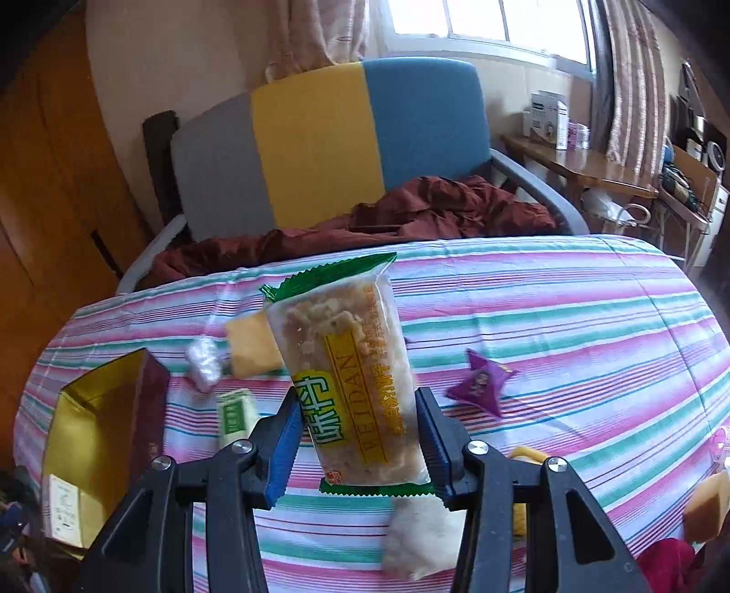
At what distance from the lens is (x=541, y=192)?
1.745ft

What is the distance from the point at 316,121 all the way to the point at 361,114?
0.461 feet

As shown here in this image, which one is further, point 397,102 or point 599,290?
point 397,102

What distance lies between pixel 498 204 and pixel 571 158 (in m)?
0.56

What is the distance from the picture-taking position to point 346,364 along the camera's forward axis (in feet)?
0.33

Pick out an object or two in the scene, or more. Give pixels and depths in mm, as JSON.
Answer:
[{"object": "purple packet", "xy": [479, 383], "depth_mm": 218}, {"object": "small green-white box", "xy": [235, 415], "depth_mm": 224}, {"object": "white pouch", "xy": [422, 534], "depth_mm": 134}, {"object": "yellow sponge cake", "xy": [251, 347], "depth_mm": 281}, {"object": "green-edged snack packet", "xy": [351, 370], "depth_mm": 99}, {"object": "tricolour chair", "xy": [329, 137], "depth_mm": 733}]

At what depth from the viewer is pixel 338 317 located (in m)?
0.10

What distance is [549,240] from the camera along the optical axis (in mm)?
383

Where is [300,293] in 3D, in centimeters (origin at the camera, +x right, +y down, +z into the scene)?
(-2.1, -0.9, 10.1)

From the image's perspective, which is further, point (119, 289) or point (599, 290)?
point (119, 289)

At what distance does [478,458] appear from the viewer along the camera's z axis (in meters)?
0.07

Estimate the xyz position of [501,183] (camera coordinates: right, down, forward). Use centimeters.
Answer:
(48.7, -46.3, 79.3)

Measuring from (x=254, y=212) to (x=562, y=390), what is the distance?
979mm

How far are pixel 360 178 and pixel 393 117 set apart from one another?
0.23m

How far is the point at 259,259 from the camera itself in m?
0.46

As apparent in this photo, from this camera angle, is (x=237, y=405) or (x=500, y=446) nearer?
(x=500, y=446)

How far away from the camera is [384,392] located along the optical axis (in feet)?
0.33

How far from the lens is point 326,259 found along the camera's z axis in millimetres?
423
